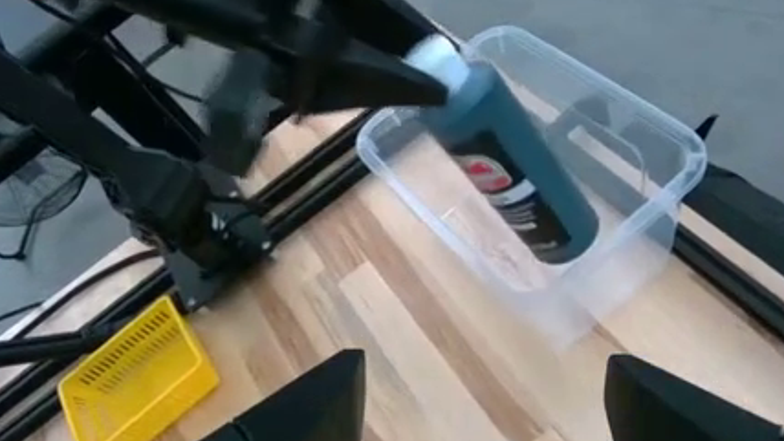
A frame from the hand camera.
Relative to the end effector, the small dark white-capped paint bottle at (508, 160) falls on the right.
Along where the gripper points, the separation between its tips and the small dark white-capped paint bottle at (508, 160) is 23.8 centimetres.
